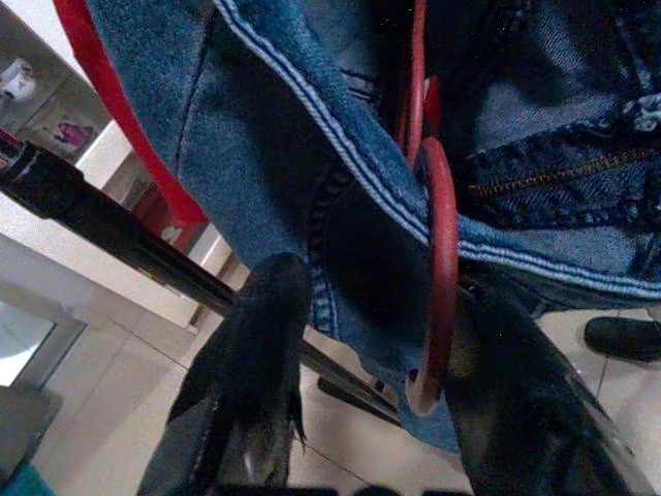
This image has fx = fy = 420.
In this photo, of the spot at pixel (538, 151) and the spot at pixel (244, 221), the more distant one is the spot at pixel (244, 221).
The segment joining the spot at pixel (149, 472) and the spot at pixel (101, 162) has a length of 0.887 m.
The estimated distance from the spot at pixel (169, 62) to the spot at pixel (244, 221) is 0.059 m.
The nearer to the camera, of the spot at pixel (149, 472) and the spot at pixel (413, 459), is the spot at pixel (149, 472).
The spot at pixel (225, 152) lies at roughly 0.140 m from the camera.
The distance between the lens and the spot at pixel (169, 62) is 0.122 m.
